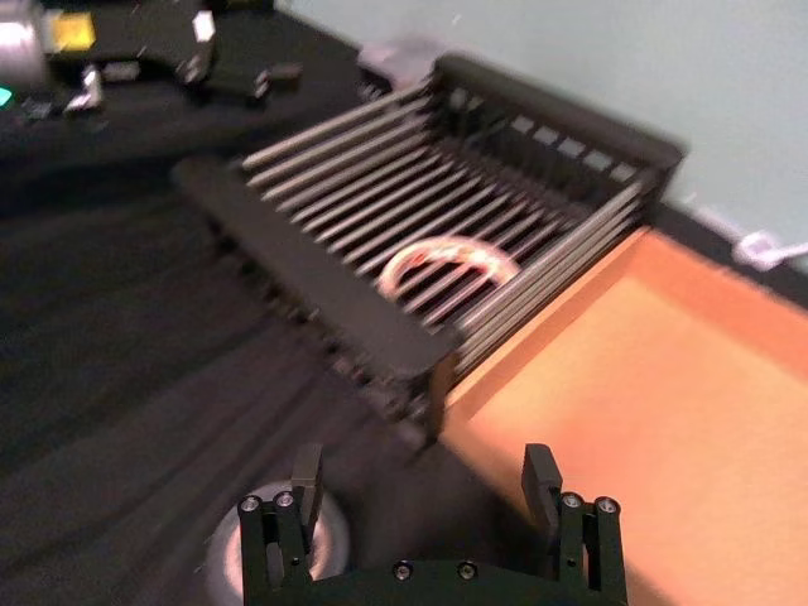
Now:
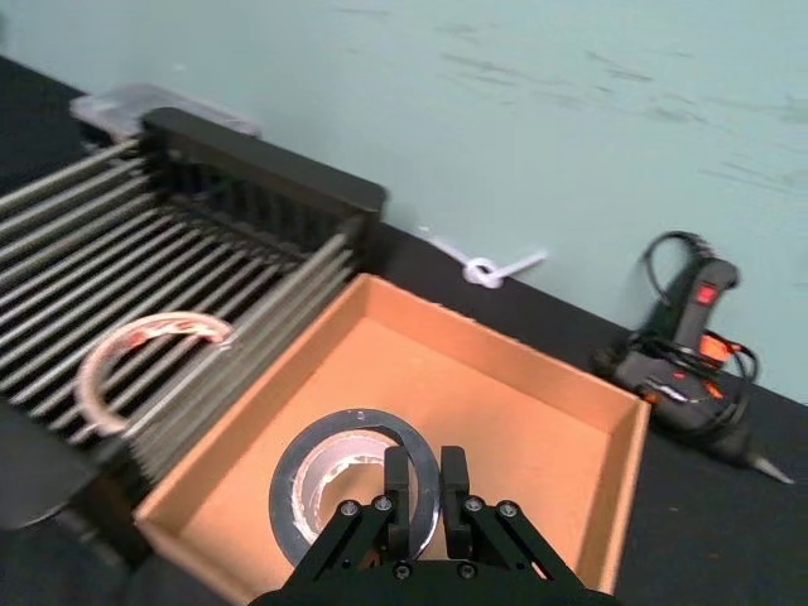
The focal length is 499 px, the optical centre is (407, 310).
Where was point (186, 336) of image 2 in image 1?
[457, 265]
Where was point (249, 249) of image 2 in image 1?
[514, 192]
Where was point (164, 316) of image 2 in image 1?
[448, 239]
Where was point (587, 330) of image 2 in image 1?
out of view
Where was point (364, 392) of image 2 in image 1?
[626, 344]
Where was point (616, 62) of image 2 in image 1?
out of view
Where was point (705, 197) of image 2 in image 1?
out of view
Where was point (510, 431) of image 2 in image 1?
[787, 415]
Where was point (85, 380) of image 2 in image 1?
[388, 283]
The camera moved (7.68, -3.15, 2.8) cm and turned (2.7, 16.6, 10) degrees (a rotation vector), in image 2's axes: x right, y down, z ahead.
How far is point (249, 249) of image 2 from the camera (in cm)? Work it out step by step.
In image 1: (514, 192)
Lens distortion: small
With the camera's turn undone = (514, 192) rotated by (-2.7, -16.6, -10) degrees = (349, 214)
Disparity in x = 349 - 249 = 100 px
Pixels from centre = 349 - 407 = -58 px
Depth = (focal length × move right - pixels from centre × move ahead) / disparity = (499 × 7.68 - (-58) × 2.8) / 100 = (3832.32 - (-162.4)) / 100 = 3994.72 / 100 = 39.9 cm
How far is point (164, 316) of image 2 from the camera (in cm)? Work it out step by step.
In image 1: (448, 239)
Lens distortion: small
With the camera's turn undone = (448, 239) rotated by (-2.7, -16.6, -10) degrees = (291, 268)
Disparity in x = 291 - 164 = 127 px
Pixels from centre = 291 - 407 = -116 px
Depth = (focal length × move right - pixels from centre × move ahead) / disparity = (499 × 7.68 - (-116) × 2.8) / 127 = (3832.32 - (-324.8)) / 127 = 4157.12 / 127 = 32.7 cm
